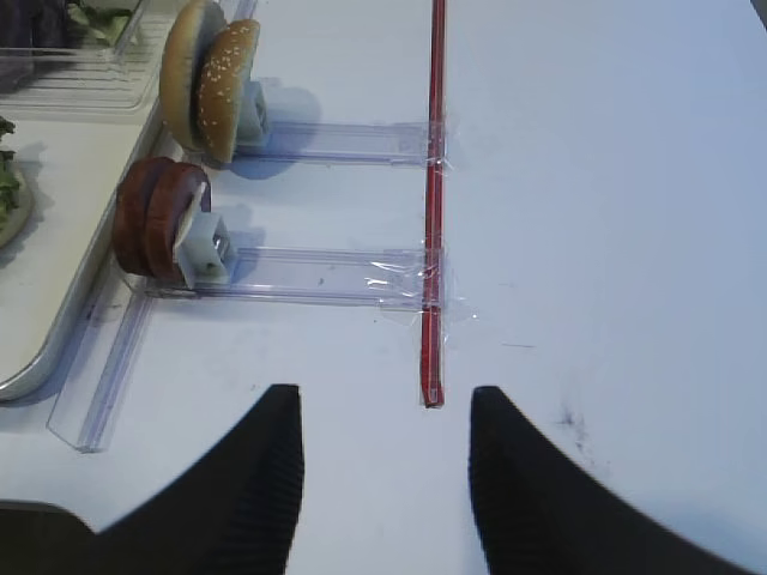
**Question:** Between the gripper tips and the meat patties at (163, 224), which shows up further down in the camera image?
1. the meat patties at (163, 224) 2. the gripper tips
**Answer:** 2

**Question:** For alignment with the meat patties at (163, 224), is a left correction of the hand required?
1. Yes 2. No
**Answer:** 1

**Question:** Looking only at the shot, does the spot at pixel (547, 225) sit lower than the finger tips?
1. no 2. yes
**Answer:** 1

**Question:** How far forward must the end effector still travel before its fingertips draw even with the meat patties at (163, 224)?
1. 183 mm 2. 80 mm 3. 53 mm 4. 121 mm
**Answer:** 1

